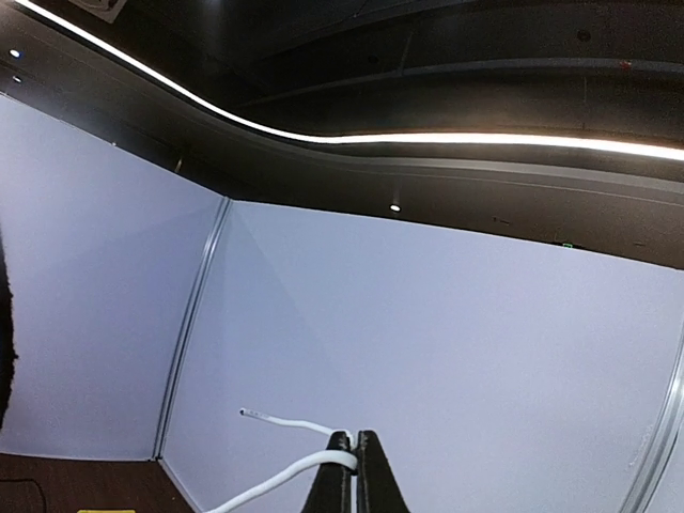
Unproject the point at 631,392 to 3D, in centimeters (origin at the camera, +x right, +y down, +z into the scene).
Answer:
(40.2, 19.6, 37.8)

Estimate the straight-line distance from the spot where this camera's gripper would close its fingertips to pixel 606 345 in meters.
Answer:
0.503

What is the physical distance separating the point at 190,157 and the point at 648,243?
15.142 ft

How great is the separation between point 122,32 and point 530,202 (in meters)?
3.480

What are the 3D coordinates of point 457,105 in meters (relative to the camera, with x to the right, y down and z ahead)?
(0.803, -1.080, 2.400)

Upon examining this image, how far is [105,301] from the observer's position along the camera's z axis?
0.871 metres

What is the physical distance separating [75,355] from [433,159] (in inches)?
97.24

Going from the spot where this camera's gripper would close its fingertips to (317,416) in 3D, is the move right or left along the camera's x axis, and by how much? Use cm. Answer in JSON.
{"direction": "left", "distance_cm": 6.2}

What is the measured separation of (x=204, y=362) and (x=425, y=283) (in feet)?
2.364

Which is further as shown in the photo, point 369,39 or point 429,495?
point 369,39

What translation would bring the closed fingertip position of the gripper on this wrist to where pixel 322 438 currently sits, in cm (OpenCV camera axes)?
(-5.3, 32.3, 58.6)

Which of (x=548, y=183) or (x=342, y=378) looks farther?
(x=548, y=183)

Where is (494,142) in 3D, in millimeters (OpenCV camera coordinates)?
(895, -679, 2017)

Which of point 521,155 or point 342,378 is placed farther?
point 521,155

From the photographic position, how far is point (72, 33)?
1956 millimetres

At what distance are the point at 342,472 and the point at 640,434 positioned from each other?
539mm

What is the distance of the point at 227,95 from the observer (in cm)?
312.3

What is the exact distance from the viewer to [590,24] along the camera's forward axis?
4.904 ft

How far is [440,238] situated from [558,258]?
217mm

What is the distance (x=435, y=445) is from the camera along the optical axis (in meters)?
0.540

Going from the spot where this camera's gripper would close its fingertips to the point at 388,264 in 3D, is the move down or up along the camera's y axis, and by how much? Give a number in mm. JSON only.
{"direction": "up", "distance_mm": 35}

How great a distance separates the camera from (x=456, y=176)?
2554 millimetres

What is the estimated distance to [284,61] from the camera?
279.5cm

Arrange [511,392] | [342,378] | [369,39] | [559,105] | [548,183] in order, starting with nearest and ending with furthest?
[511,392]
[342,378]
[559,105]
[548,183]
[369,39]

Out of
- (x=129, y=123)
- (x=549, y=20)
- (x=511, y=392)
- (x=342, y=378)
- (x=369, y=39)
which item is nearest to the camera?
(x=511, y=392)

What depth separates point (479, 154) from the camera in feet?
7.695

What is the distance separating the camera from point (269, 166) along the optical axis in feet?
12.481
